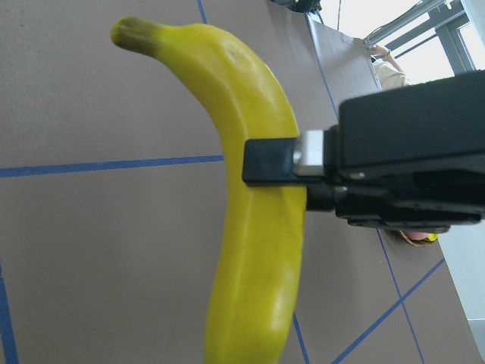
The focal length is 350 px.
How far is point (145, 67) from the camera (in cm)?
53.6
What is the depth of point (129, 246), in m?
0.435
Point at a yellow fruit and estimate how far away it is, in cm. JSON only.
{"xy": [253, 299], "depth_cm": 14.4}
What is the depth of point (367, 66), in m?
1.200
